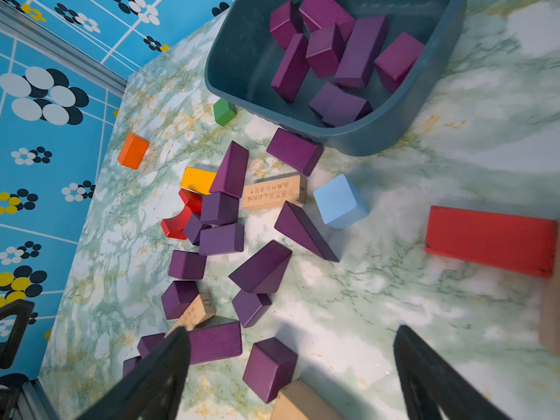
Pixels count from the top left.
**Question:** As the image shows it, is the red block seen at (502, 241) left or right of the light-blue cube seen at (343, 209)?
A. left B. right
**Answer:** B.

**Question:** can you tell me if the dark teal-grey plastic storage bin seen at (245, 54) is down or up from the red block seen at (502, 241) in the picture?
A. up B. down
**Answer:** A.

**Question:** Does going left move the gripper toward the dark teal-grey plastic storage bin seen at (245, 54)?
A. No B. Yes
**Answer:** B.

